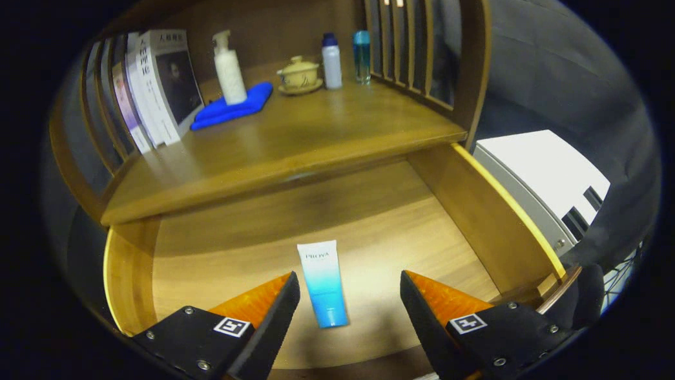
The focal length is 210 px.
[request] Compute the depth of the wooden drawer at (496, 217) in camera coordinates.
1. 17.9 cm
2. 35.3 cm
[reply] 1.
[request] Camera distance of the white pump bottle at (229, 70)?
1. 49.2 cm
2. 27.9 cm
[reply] 2.
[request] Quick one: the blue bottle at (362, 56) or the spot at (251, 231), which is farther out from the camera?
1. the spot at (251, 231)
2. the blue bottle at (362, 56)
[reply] 2.
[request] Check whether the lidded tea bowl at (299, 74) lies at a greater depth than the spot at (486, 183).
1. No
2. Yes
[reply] 2.
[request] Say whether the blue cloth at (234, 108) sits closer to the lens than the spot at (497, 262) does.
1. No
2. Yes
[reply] 1.
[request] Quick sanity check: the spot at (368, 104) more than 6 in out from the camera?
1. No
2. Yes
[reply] 2.
